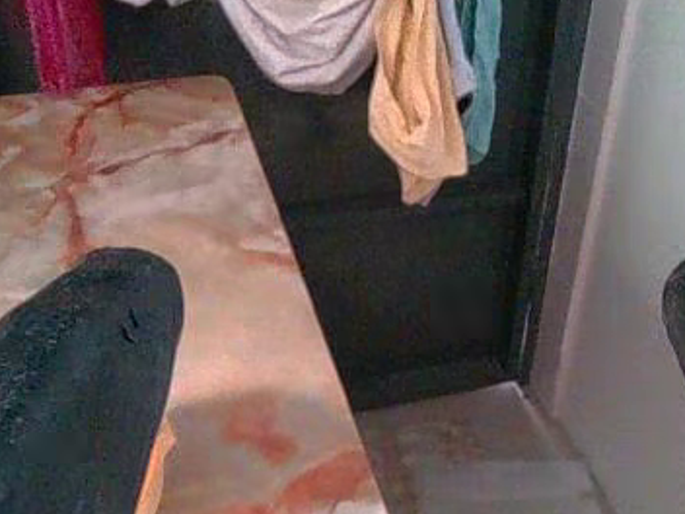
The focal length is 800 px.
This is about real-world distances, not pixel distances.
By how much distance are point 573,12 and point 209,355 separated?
0.790 metres

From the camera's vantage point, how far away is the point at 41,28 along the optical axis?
0.753 meters

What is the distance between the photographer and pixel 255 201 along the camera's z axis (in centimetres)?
57.1

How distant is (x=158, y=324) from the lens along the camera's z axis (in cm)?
9.6

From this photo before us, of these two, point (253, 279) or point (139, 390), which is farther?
point (253, 279)

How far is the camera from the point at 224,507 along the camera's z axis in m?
0.355

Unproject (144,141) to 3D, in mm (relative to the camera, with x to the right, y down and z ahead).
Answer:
(-166, -98, 662)

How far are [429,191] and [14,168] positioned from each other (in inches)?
16.04

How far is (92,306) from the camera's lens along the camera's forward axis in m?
0.083

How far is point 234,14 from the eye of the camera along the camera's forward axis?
0.773 m

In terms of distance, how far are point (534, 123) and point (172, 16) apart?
1.765ft

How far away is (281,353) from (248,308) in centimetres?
4.5

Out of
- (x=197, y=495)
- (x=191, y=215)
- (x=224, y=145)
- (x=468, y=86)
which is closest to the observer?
(x=197, y=495)

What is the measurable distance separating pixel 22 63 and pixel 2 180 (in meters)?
0.339

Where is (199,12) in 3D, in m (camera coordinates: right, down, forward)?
(-0.164, -0.280, 0.894)

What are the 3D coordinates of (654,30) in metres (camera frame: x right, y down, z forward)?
(0.373, -0.271, 0.909)

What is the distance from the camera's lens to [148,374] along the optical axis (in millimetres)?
92

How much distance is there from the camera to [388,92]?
2.461 ft

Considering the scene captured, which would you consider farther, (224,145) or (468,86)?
(468,86)

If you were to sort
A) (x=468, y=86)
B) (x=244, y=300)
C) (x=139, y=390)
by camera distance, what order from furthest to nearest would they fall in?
(x=468, y=86) > (x=244, y=300) > (x=139, y=390)

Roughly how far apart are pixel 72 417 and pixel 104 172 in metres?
0.576

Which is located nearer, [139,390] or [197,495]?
[139,390]

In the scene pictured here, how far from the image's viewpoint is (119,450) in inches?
3.21
